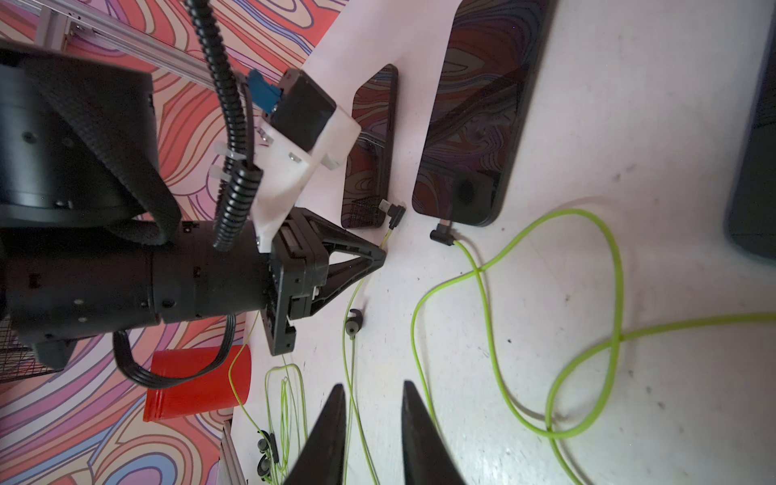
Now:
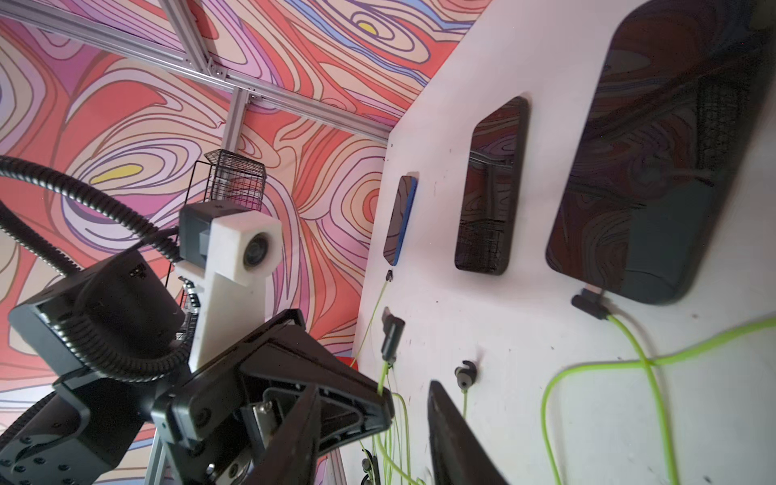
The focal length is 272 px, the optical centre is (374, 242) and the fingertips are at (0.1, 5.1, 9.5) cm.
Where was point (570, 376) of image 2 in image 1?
[430, 298]
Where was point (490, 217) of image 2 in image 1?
[377, 194]
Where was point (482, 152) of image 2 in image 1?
[369, 132]
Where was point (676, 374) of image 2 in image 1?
[494, 273]
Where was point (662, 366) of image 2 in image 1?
[486, 270]
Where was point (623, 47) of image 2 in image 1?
[463, 49]
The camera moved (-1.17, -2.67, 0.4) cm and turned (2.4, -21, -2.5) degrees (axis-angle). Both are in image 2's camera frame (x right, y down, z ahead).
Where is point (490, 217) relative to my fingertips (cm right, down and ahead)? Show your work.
Match in image 1: (377, 194)
Lens distortion: small, but non-square pixels can throw off triangulation
Depth ≈ 25.2 cm
Right of the camera ≈ 10.7 cm
Down from the camera ≈ -2.1 cm
Offset = (right, down, depth) − fingertips = (10.7, -2.1, 25.2) − (0.1, 5.1, 9.5) = (10.6, -7.2, 15.7) cm
Between the fingers? no
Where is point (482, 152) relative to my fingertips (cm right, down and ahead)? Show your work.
Match in image 1: (369, 132)
Lens distortion: small, but non-square pixels can throw off triangulation
Depth ≈ 28.2 cm
Right of the camera ≈ 11.2 cm
Down from the camera ≈ -8.7 cm
Offset = (right, down, depth) − fingertips = (11.2, -8.7, 28.2) − (0.1, 5.1, 9.5) = (11.1, -13.8, 18.7) cm
Between the fingers? no
